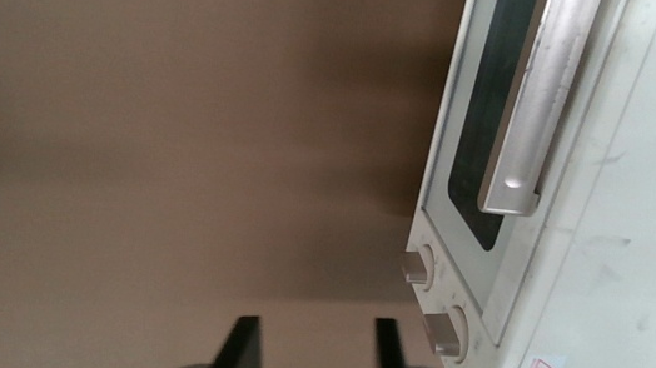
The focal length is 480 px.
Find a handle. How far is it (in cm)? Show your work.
Location: (553, 70)
Edge pixels: (519, 59), (574, 77)
Size in pixels = sqrt((574 - 519)**2 + (77 - 59)**2) = 58 px
Real size ~ 2.5 cm
Distance = focal length * real size / size in pixels = 480 * 2.5 / 58 = 20.7 cm
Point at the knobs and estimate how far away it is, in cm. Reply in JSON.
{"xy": [445, 334], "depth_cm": 31.2}
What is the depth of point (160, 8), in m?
0.343
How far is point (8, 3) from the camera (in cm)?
32.5
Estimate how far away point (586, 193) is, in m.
0.221
